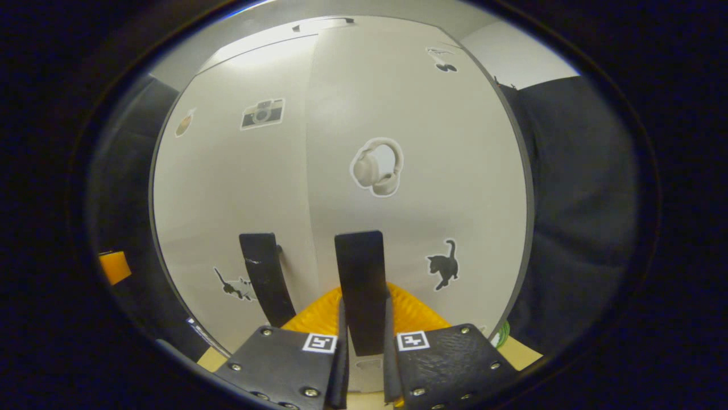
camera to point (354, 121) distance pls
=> approx. 13.7 centimetres
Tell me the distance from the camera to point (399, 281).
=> approx. 14.1 centimetres
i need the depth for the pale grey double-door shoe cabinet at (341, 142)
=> approx. 13.6 centimetres
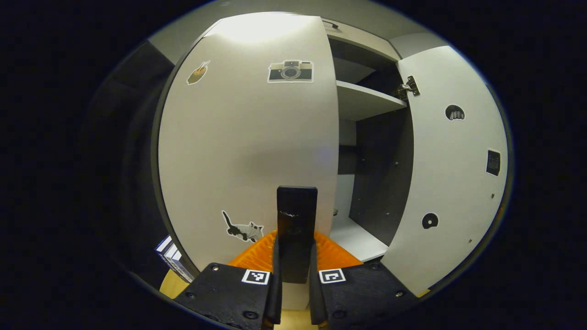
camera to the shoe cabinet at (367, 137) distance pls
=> approx. 41.3 centimetres
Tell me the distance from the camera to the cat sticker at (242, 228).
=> approx. 14.5 centimetres
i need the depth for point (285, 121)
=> approx. 13.2 centimetres
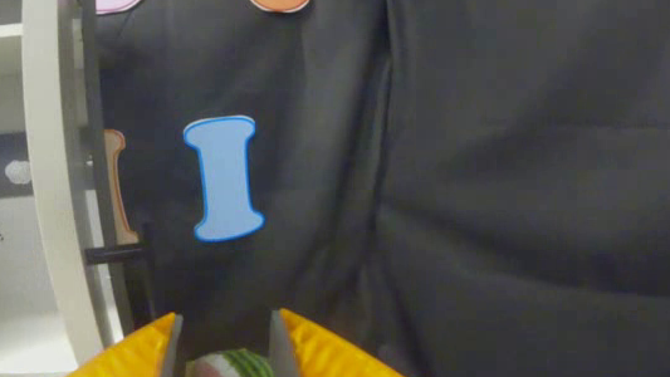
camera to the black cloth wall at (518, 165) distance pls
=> approx. 70.5 centimetres
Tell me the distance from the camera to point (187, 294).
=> approx. 74.7 centimetres
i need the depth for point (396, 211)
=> approx. 89.6 centimetres
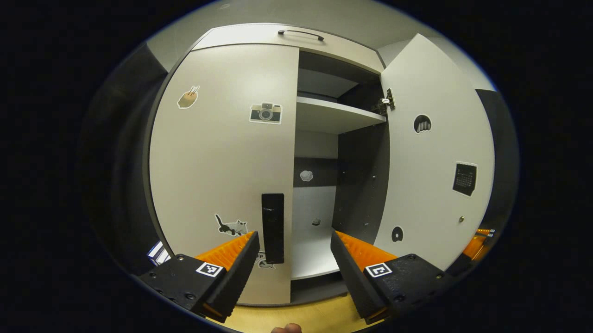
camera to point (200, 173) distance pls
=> approx. 18.9 centimetres
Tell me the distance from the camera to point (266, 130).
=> approx. 20.9 centimetres
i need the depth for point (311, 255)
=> approx. 33.5 centimetres
